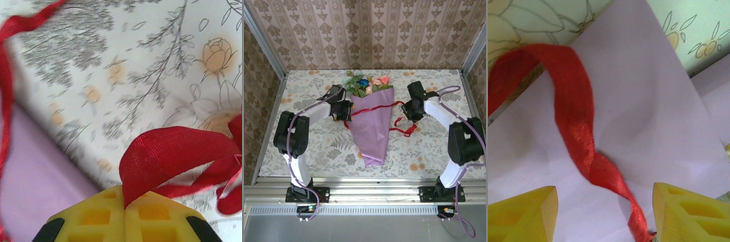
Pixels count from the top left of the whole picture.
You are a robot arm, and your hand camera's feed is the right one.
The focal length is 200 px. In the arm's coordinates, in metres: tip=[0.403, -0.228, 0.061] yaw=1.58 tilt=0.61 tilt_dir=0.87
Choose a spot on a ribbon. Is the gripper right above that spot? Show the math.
Ribbon: pixel (572, 106)
Where the gripper would land: (586, 163)
Offset right in the picture ~ 0.001 m
Offset up in the picture ~ 0.032 m
Picture right, in the arm's axes = (cos(yaw), sin(yaw)) = (cos(1.58), sin(1.58)) = (-0.009, 1.000)
Picture up, in the arm's axes = (-sin(yaw), cos(yaw)) = (-1.000, -0.009)
Move = offset right * picture right + offset up * picture up = 0.001 * (-0.009, 1.000) + 0.032 * (-1.000, -0.009) = (-0.032, 0.001) m
New position = tip + move = (0.403, -0.228) + (-0.032, 0.001) = (0.371, -0.227) m
Length of the move = sqrt((-0.032)**2 + 0.001**2) = 0.032 m
Lined up (within 0.02 m)? 0.032 >= 0.02, so no
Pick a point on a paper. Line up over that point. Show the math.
Paper: pixel (653, 111)
Where the gripper would land: (586, 163)
Offset right in the picture ~ 0.045 m
Offset up in the picture ~ 0.014 m
Picture right, in the arm's axes = (cos(yaw), sin(yaw)) = (cos(1.58), sin(1.58)) = (-0.009, 1.000)
Picture up, in the arm's axes = (-sin(yaw), cos(yaw)) = (-1.000, -0.009)
Move = offset right * picture right + offset up * picture up = 0.045 * (-0.009, 1.000) + 0.014 * (-1.000, -0.009) = (-0.014, 0.045) m
New position = tip + move = (0.403, -0.228) + (-0.014, 0.045) = (0.389, -0.183) m
Length of the move = sqrt((-0.014)**2 + 0.045**2) = 0.047 m
Lined up to begin with (within 0.02 m)? 0.047 >= 0.02, so no
